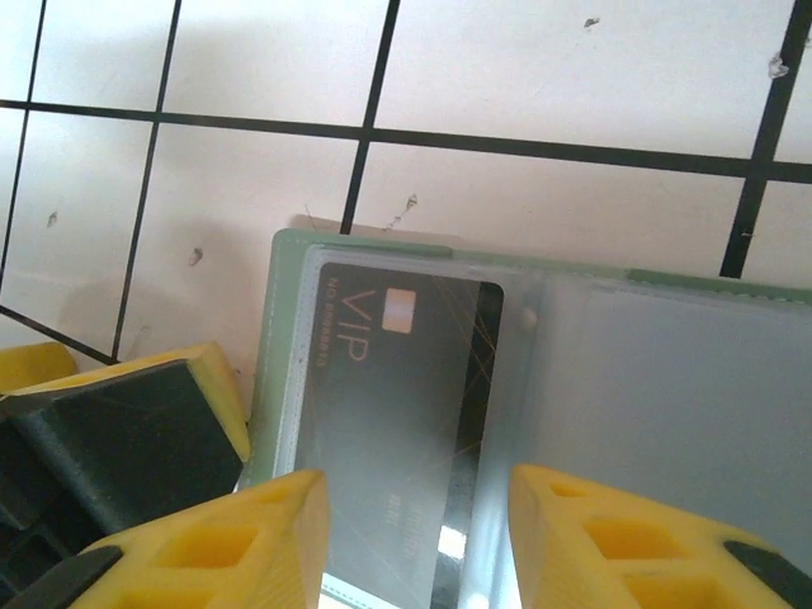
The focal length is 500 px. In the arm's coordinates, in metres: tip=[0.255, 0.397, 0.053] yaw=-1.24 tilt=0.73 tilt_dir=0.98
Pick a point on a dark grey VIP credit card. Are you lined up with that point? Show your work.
Dark grey VIP credit card: at (404, 341)
Spot straight below the gripper: (478, 462)
Offset right in the image ≈ -0.019 m
Offset up in the image ≈ 0.030 m
Image right, in the arm's axes = (cos(yaw), sin(yaw)) = (cos(-1.24), sin(-1.24)) = (0.325, -0.946)
Image up, in the arm's axes = (-sin(yaw), cos(yaw)) = (0.946, 0.325)
Move = offset right · image right + offset up · image up = -0.019 · (0.325, -0.946) + 0.030 · (0.946, 0.325) = (0.022, 0.028) m
Target = tip + move = (0.255, 0.397) + (0.022, 0.028) = (0.277, 0.425) m
Distance to move = √(0.022² + 0.028²) = 0.036 m
Lined up (within 0.02 m)? 0.036 ≥ 0.02, so no
